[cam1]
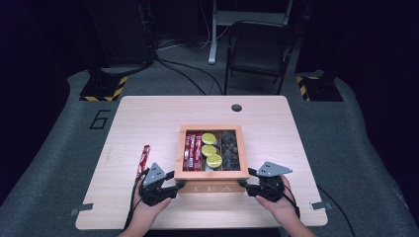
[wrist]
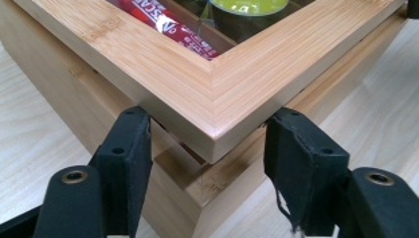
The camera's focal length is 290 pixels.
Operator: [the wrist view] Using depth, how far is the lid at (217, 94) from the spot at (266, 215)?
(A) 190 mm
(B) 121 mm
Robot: (B)
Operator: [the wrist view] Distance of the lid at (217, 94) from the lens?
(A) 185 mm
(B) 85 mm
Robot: (B)
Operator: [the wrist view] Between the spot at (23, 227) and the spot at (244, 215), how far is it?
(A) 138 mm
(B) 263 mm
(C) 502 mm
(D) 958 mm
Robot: (A)
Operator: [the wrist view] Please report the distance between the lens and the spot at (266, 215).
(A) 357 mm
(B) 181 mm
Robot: (B)
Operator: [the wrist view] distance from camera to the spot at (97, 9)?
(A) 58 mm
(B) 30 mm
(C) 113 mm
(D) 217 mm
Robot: (C)
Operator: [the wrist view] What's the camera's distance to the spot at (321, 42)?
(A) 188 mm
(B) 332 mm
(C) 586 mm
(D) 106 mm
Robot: (D)
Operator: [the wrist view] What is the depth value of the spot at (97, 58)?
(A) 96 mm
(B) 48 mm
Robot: (A)
